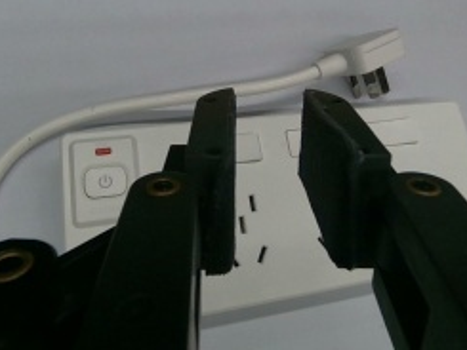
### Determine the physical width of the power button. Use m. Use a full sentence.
The physical width of the power button comes out to 0.018 metres.

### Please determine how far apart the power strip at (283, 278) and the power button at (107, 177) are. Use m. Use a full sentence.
The real-world distance between the power strip at (283, 278) and the power button at (107, 177) is approximately 0.090 metres.

